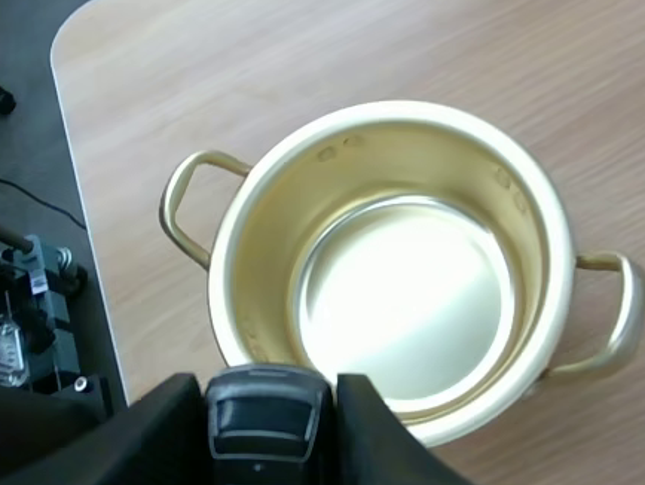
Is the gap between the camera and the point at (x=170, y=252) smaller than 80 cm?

yes

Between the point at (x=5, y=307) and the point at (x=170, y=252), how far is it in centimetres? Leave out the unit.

70.3

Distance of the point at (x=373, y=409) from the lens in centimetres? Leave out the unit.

9.9

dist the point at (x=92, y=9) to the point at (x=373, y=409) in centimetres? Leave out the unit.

47.5

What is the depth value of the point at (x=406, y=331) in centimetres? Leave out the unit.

30.1

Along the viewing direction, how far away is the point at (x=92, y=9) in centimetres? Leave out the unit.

47.1

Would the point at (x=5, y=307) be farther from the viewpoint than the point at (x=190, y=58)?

yes

